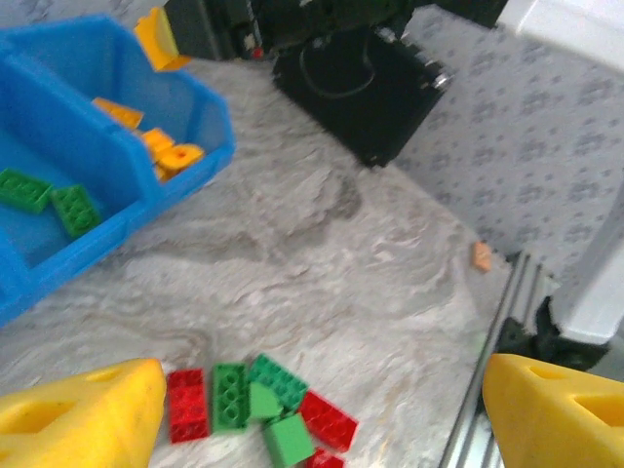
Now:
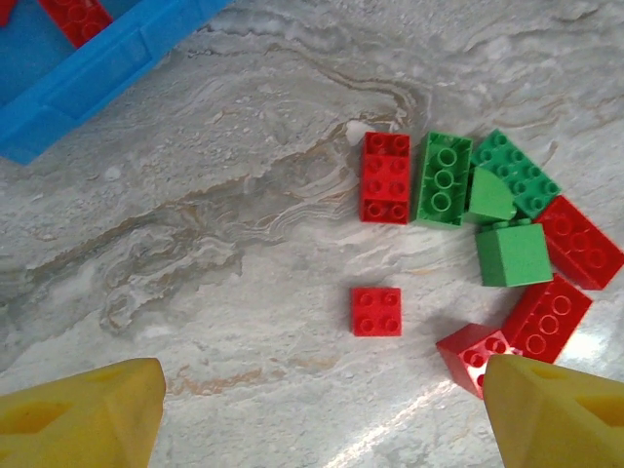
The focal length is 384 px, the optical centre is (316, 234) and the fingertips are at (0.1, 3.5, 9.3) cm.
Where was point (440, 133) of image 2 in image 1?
[224, 362]
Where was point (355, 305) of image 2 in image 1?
out of view
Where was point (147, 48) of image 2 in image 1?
out of view
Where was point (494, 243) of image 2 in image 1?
[272, 435]
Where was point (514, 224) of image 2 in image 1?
[282, 418]
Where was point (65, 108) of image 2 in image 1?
out of view
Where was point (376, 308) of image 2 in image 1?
out of view
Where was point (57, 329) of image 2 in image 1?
out of view
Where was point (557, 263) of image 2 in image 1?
[316, 439]
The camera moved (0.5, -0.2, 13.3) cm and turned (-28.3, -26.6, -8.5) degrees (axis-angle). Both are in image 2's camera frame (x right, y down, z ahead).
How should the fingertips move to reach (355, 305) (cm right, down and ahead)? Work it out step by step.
In image 1: out of view, so can't triangulate
Depth ≈ 25.2 cm
Right of the camera = (x − centre x) × depth ÷ focal length = (355 − 316) × 25.2 ÷ 384 = 2.6 cm
Down from the camera = (y − centre y) × depth ÷ focal length = (305 − 234) × 25.2 ÷ 384 = 4.7 cm
Offset = (right, down, depth) − fingertips = (2.6, 4.7, 25.2) − (0.1, 3.5, 9.3) = (2.5, 1.2, 15.9) cm
If I closed now, would that point be between the fingertips? no
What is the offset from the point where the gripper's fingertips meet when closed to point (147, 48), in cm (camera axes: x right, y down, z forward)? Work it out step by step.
In image 1: out of view, so can't triangulate
Depth ≈ 24.3 cm
Right of the camera ≈ -10.8 cm
Down from the camera ≈ -12.0 cm
Offset = (right, down, depth) − fingertips = (-10.8, -12.0, 24.3) − (0.1, 3.5, 9.3) = (-10.9, -15.5, 15.0) cm
If I closed now, would that point be between the fingertips? no
